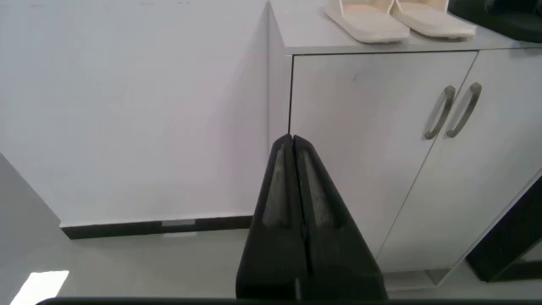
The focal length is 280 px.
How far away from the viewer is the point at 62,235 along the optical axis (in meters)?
0.67

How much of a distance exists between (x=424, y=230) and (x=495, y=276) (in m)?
0.32

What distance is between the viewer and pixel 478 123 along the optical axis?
296 mm

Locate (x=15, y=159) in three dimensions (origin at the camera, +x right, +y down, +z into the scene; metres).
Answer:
(-0.477, 0.006, 0.512)

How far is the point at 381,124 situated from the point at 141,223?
594mm

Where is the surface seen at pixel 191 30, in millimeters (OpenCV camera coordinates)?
(-105, -168, 367)

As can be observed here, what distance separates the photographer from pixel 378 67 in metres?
0.24

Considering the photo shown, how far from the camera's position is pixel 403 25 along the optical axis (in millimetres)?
242

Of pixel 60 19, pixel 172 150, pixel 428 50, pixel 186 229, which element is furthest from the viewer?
pixel 186 229

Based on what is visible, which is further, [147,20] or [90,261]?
[90,261]

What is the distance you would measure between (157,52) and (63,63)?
135 mm

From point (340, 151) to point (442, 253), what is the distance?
0.36 meters

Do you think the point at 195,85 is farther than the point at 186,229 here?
No

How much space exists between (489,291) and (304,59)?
2.280ft

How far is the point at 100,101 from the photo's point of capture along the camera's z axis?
431mm

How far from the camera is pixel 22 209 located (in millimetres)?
765

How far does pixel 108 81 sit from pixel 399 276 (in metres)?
0.68

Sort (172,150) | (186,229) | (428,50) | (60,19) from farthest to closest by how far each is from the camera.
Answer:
1. (186,229)
2. (172,150)
3. (60,19)
4. (428,50)

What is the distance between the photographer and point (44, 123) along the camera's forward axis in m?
0.45

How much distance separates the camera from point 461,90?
26.5cm

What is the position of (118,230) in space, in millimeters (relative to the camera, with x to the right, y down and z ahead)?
(-370, 181, 668)

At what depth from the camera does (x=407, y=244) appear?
0.47m

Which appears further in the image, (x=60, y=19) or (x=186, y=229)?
(x=186, y=229)
